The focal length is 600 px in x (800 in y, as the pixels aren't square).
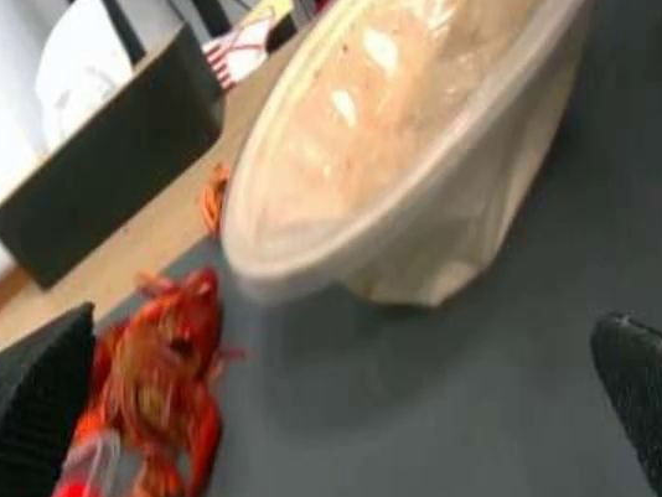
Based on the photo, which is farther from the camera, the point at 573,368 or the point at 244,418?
the point at 244,418

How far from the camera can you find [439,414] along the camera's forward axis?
216 millimetres

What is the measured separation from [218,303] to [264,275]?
0.545 ft

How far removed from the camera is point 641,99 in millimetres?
253

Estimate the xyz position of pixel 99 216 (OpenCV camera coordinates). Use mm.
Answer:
(-227, -24, 575)

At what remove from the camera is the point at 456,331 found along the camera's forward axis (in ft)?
0.773

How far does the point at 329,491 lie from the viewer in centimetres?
22.3

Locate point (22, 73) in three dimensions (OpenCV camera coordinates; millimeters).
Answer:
(-379, -161, 721)

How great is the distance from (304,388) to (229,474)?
44mm

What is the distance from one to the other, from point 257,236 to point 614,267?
0.437ft

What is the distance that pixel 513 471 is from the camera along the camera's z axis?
186 mm

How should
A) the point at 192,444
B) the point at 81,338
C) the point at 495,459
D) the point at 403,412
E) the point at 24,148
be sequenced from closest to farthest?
the point at 81,338, the point at 495,459, the point at 403,412, the point at 192,444, the point at 24,148

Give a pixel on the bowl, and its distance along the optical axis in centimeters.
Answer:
[425,98], 31.8 centimeters

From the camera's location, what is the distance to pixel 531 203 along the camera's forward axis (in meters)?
0.255

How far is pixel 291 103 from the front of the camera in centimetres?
29.6

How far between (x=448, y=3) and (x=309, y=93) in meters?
0.080

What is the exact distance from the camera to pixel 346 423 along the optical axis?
0.787 ft

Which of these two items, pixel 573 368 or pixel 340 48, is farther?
pixel 340 48
